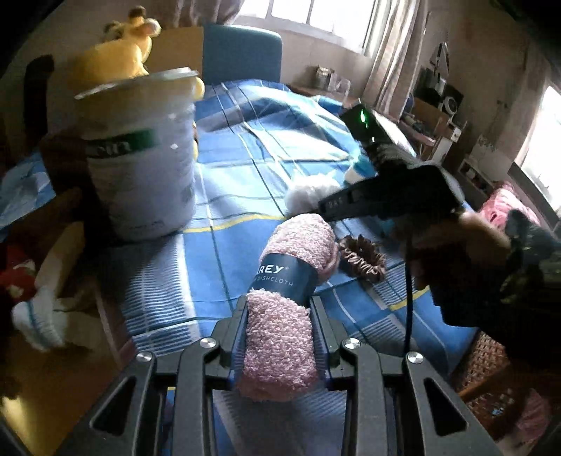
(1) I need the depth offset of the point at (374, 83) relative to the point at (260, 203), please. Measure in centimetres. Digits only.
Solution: 86.1
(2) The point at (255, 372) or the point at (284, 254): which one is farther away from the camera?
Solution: point at (284, 254)
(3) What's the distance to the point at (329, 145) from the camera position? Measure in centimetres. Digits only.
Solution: 47.2
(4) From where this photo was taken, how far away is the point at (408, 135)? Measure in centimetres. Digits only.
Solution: 133.7
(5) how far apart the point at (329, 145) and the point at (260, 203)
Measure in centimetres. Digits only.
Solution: 30.2
